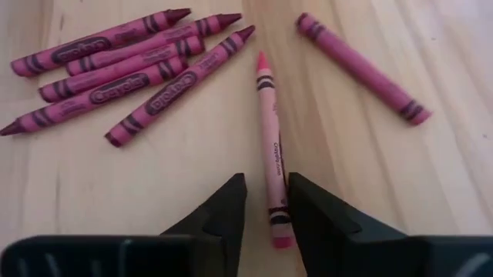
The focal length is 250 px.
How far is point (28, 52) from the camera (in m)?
0.12
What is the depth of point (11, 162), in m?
0.10
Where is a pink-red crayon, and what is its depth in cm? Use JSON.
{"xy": [271, 146], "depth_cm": 10.0}
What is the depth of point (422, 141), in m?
0.10
